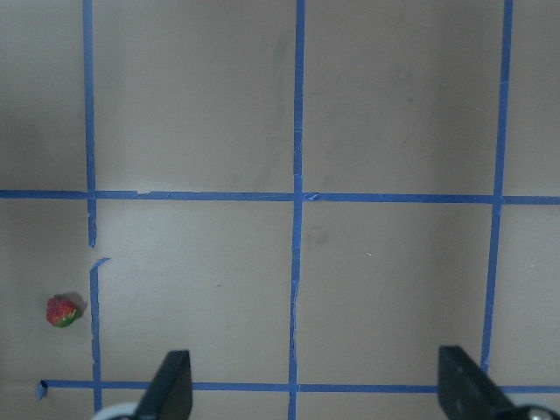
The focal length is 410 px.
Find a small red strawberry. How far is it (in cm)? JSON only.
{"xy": [61, 310], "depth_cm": 47.3}
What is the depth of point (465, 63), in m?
0.465
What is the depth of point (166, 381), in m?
0.122
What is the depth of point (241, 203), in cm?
48.2
